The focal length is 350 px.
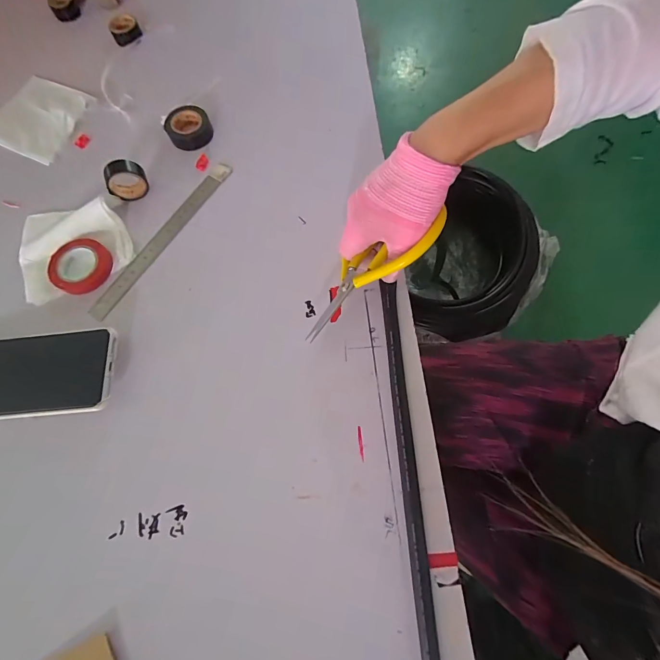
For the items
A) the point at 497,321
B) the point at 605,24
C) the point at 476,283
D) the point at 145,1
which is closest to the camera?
the point at 605,24

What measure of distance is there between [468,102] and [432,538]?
1.125 ft

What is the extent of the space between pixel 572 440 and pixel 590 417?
3.3 cm

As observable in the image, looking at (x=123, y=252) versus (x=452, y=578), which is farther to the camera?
(x=123, y=252)

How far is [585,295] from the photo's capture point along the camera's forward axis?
963 millimetres

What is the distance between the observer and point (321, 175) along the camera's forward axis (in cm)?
50.7

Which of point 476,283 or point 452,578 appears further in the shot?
point 476,283

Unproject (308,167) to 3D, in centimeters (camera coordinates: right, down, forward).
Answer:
(-3.1, -23.5, 50.1)

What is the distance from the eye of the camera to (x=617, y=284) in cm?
93.4

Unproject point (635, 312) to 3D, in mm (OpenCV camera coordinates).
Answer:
(799, -45, 909)

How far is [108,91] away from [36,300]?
28.3cm

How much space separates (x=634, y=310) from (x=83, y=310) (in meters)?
1.192

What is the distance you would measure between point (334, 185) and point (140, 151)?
10.02 inches

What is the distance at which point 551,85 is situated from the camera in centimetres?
23.6

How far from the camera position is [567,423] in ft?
1.242

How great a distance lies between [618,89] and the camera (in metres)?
0.242

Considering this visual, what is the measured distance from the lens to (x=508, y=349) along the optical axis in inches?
16.85

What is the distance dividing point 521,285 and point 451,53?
1128 mm

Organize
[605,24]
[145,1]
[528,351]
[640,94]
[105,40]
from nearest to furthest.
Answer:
[605,24], [640,94], [528,351], [105,40], [145,1]

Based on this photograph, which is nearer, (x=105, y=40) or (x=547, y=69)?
(x=547, y=69)

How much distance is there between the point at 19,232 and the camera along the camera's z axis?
394 millimetres

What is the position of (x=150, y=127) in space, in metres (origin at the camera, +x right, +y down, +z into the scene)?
(-0.225, -0.254, 0.437)

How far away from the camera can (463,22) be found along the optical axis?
142.5cm
